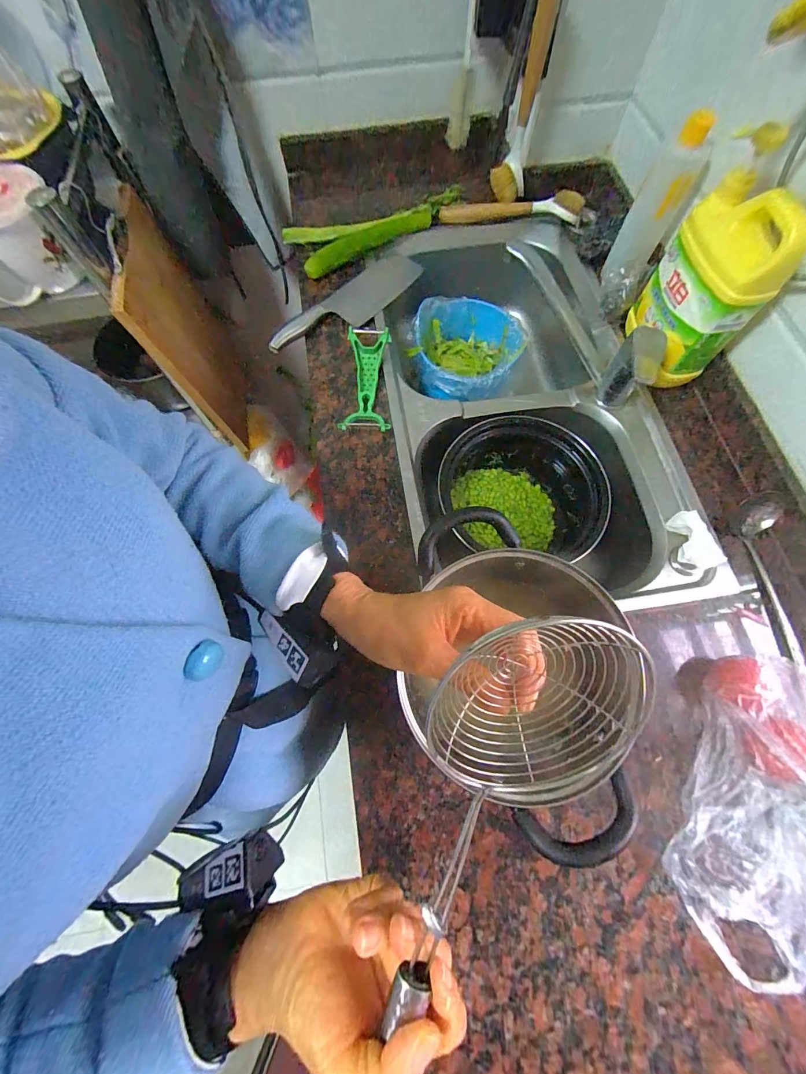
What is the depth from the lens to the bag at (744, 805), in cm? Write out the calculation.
Edge pixels: (737, 655), (737, 982)
Physical size across the line of sight ≈ 31.5 cm
Size in the image = 982 - 655 = 327 px
Focal length ≈ 380 px
Depth = focal length · physical size / size in the image = 380 · 31.5 / 327 = 36.6 cm
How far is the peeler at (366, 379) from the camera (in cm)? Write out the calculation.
Edge pixels: (366, 329), (362, 426)
Physical size across the line of sight ≈ 14.8 cm
Size in the image = √((366 - 362)² + (426 - 329)²) = 97 px
Depth = focal length · physical size / size in the image = 380 · 14.8 / 97 = 58.0 cm
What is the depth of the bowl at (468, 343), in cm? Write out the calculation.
Edge pixels: (409, 350), (524, 350)
Physical size across the line of sight ≈ 21.9 cm
Size in the image = 524 - 409 = 115 px
Depth = focal length · physical size / size in the image = 380 · 21.9 / 115 = 72.4 cm
